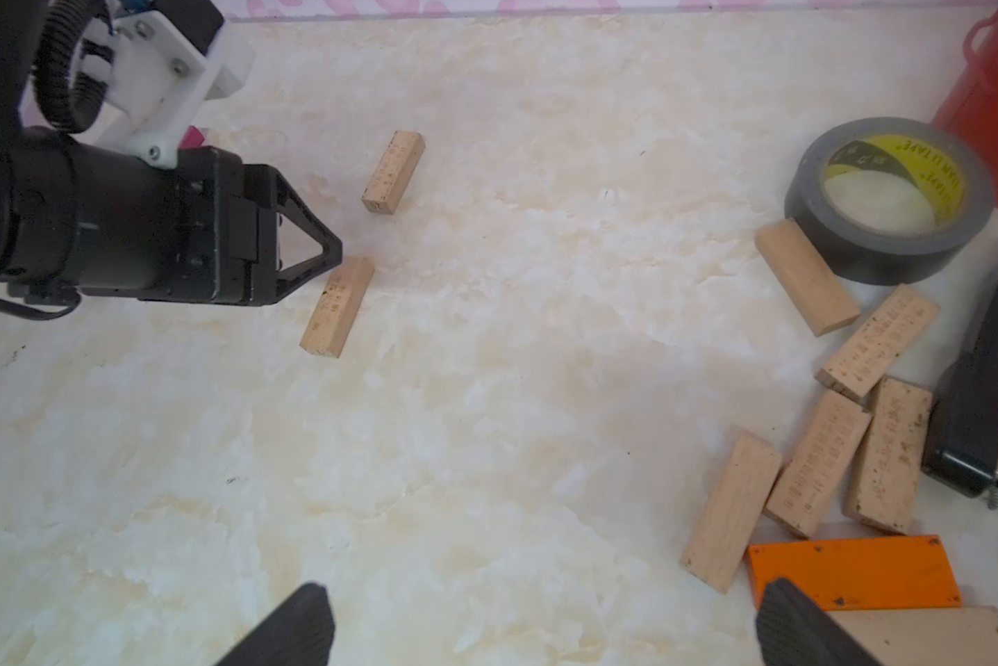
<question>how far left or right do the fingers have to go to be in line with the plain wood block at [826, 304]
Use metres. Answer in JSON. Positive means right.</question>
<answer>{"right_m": 0.177}</answer>
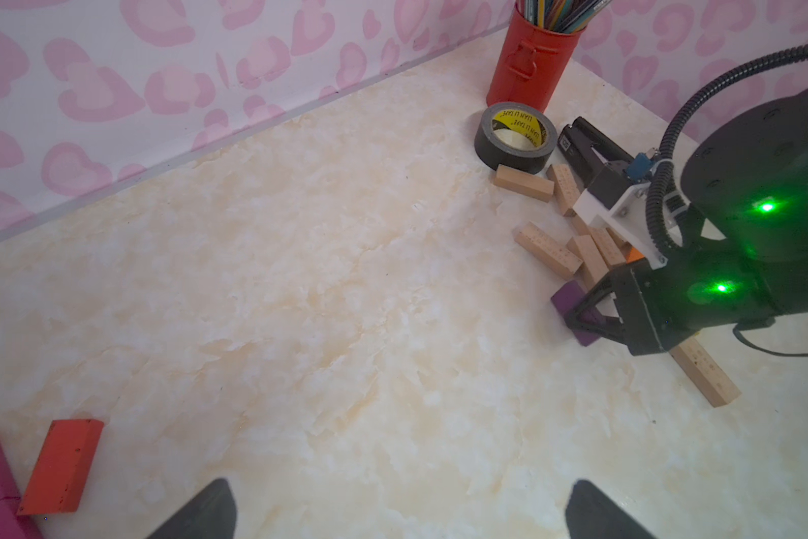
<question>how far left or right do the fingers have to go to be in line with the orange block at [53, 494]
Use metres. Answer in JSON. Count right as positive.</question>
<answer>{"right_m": -0.249}</answer>
